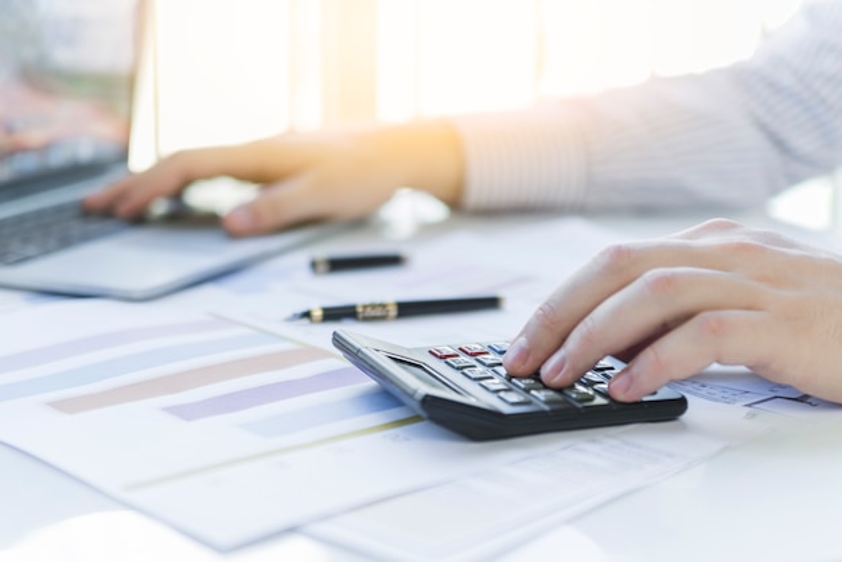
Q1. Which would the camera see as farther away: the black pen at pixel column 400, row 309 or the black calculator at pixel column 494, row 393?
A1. black pen

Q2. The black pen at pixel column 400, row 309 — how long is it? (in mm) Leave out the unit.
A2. 102

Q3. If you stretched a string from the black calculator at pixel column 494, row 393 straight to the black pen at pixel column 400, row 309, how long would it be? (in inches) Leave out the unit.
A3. 6.5

